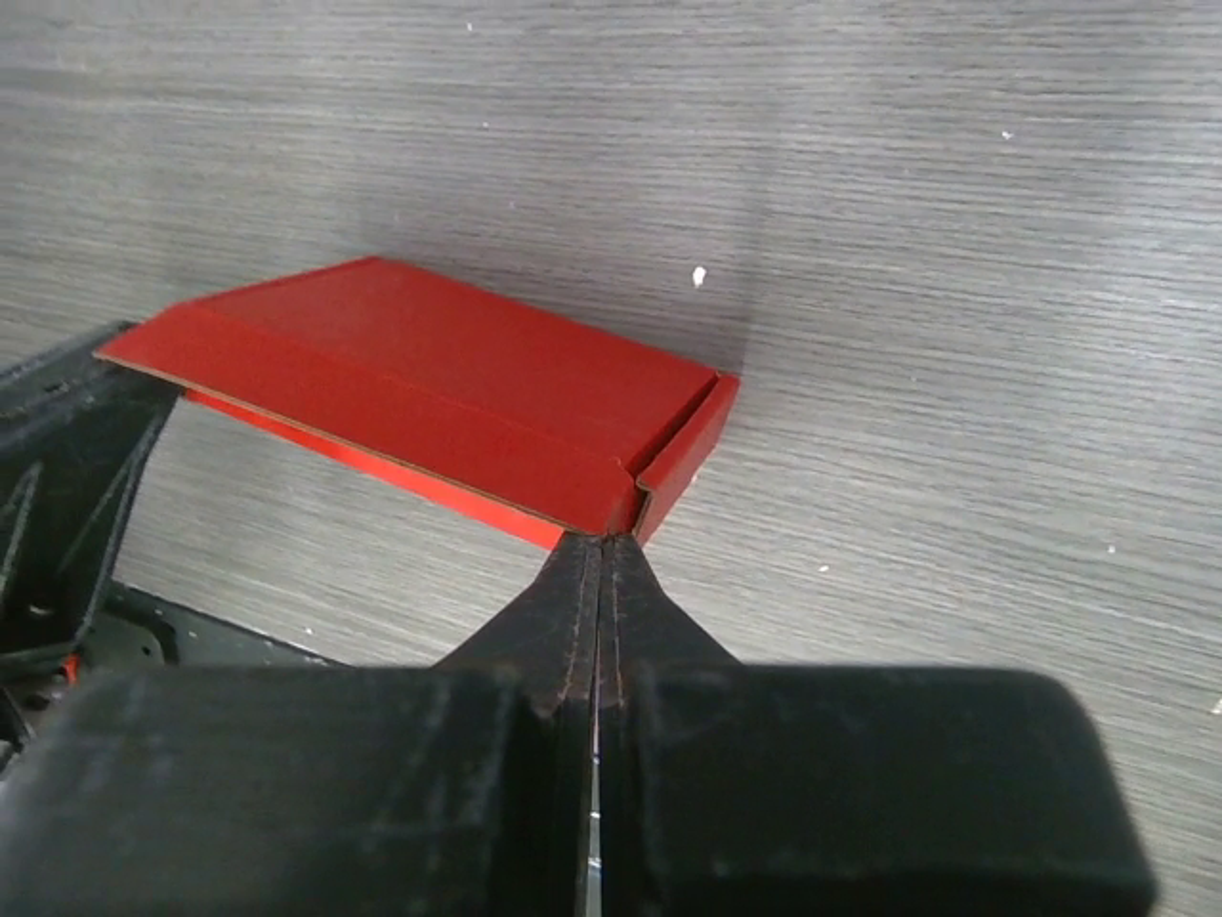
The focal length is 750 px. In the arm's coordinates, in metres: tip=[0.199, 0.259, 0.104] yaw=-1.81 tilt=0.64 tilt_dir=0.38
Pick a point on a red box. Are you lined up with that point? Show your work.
Red box: pixel (537, 421)
Where the gripper would land if it went straight down: (652, 493)
Error right in the picture ~ -0.024 m
Error up in the picture ~ 0.018 m
Picture right, in the arm's axes = (cos(yaw), sin(yaw)) = (cos(-1.81), sin(-1.81)) = (-0.237, -0.972)
Picture up, in the arm's axes = (-sin(yaw), cos(yaw)) = (0.972, -0.237)
Move = error right * picture right + error up * picture up = -0.024 * (-0.237, -0.972) + 0.018 * (0.972, -0.237) = (0.023, 0.019) m
Goal = tip + move = (0.199, 0.259) + (0.023, 0.019) = (0.222, 0.278) m
Distance to move = sqrt(0.023**2 + 0.019**2) = 0.030 m
Lined up (within 0.02 m)? 0.030 >= 0.02, so no
